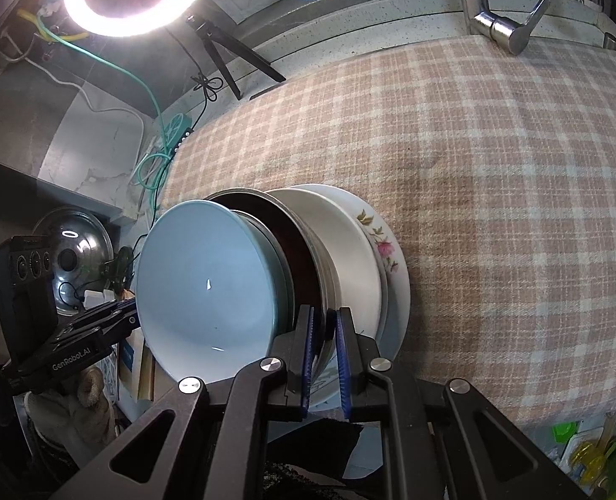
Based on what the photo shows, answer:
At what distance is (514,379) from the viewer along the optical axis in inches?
5.30

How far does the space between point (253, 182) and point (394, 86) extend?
0.203 meters

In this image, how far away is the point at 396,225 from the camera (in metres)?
0.210

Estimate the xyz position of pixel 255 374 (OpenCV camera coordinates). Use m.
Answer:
(-0.016, 0.038, 0.073)

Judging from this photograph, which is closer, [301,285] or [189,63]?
[301,285]

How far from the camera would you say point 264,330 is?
0.119 meters

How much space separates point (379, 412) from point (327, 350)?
0.216 ft

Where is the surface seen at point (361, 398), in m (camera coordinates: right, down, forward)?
(0.015, 0.044, 0.067)

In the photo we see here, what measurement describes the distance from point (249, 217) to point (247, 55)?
36.9cm

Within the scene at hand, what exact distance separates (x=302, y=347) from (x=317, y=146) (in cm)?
23.5

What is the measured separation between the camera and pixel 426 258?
0.193 m

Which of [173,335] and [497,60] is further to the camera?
[497,60]

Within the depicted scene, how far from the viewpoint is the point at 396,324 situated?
17.0 centimetres

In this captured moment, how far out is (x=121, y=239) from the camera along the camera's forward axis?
0.629 m

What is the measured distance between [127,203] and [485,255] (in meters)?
0.739

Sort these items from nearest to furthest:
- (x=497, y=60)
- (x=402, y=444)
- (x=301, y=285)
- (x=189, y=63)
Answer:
(x=402, y=444) < (x=301, y=285) < (x=497, y=60) < (x=189, y=63)

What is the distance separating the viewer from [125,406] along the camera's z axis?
43.9cm

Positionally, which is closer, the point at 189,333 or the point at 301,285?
the point at 301,285

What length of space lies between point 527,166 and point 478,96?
9.0cm

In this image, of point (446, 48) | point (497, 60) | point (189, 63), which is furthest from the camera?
point (189, 63)

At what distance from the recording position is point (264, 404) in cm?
6.3

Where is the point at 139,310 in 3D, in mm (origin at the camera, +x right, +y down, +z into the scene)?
(-116, 41, 148)

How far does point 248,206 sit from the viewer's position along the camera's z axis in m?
0.151
